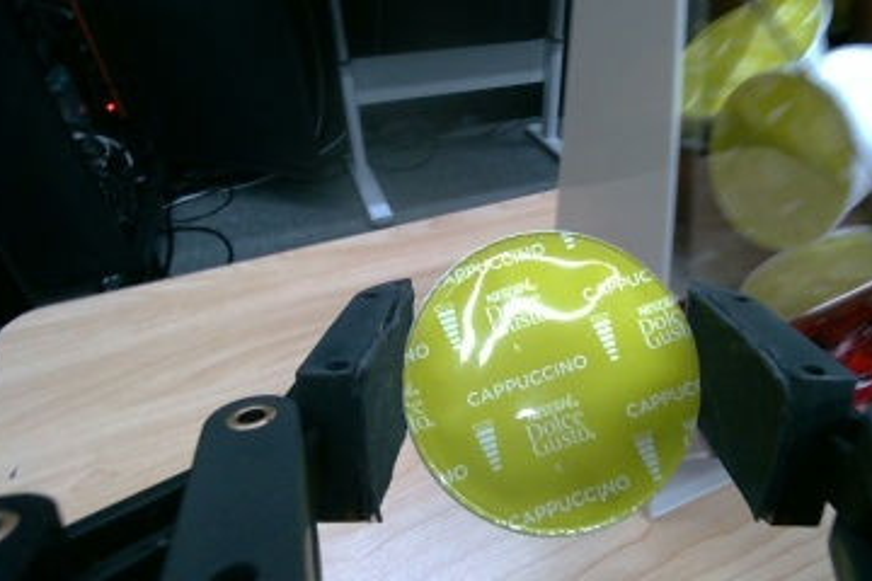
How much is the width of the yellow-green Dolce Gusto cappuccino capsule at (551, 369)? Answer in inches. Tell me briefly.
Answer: Width-wise, the yellow-green Dolce Gusto cappuccino capsule at (551, 369) comes in at 1.9 inches.
